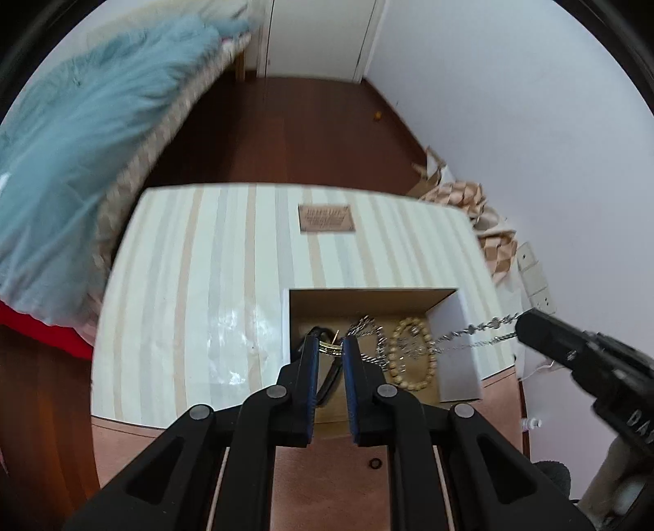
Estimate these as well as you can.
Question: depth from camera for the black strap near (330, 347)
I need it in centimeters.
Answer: 24.8 cm

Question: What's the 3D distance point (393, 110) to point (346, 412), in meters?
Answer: 1.815 m

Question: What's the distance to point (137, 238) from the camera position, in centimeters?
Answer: 27.1 cm

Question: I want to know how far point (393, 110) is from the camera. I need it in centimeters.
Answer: 142.5 cm

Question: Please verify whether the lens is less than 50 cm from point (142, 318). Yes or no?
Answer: yes

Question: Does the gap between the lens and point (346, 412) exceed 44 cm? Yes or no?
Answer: no

